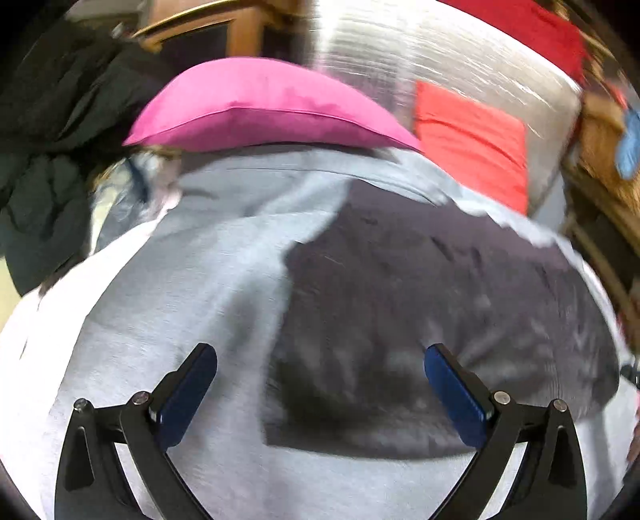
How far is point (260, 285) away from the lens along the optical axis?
229 mm

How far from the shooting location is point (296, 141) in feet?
0.99

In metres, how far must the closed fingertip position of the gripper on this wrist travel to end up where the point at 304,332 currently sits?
0.03

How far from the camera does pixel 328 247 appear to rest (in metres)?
0.23

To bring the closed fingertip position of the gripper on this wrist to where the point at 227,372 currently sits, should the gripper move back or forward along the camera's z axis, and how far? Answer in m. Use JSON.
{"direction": "forward", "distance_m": 0.035}

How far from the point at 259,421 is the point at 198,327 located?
96mm

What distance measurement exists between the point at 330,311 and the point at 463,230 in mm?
224

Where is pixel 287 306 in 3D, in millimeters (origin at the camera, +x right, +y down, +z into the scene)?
(-24, 24, 180)

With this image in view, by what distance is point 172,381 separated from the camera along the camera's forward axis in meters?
0.07

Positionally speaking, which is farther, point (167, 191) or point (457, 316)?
point (167, 191)

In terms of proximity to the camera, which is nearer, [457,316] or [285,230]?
[457,316]

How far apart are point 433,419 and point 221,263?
0.23m

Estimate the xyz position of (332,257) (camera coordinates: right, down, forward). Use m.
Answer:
(0.011, -0.014, 0.215)

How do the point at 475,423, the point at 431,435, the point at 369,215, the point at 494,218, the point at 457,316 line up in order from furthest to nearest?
the point at 494,218
the point at 369,215
the point at 457,316
the point at 431,435
the point at 475,423

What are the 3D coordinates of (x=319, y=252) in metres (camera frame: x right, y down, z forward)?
(-0.001, -0.019, 0.220)

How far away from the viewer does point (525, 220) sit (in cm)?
44.4

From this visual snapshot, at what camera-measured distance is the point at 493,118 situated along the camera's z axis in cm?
48.8

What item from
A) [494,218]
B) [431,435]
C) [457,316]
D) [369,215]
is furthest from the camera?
[494,218]

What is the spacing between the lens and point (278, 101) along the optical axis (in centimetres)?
22.7

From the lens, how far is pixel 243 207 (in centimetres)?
32.2

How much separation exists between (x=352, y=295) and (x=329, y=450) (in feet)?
0.37

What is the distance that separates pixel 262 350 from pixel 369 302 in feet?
0.30

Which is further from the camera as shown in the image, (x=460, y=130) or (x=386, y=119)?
(x=460, y=130)

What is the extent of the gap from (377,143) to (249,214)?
0.20 m

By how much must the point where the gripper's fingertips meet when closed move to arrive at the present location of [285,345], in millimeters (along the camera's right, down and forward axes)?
(-22, 12, 26)

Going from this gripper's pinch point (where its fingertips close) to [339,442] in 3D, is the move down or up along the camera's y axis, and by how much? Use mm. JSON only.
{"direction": "down", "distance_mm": 65}

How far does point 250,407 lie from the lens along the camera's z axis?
0.484ft
